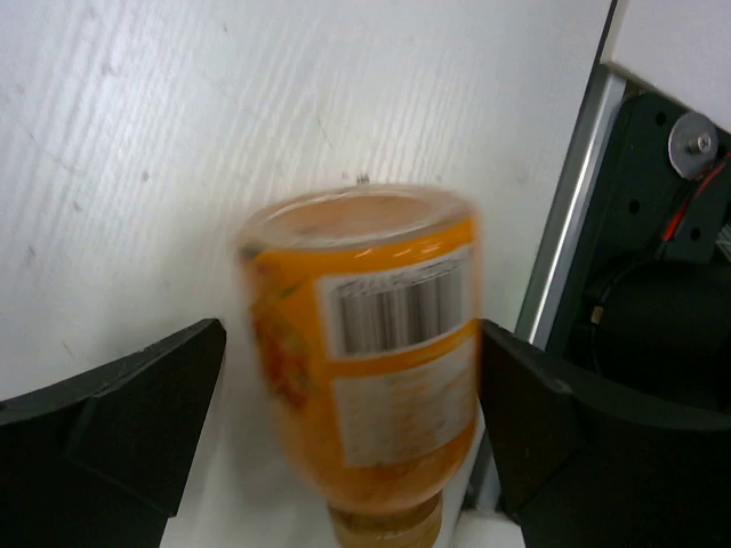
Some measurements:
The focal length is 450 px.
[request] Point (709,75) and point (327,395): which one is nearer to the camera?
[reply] point (327,395)
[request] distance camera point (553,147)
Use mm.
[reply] 181
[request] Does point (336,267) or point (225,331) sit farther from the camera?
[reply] point (225,331)
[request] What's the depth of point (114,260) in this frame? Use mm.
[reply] 138
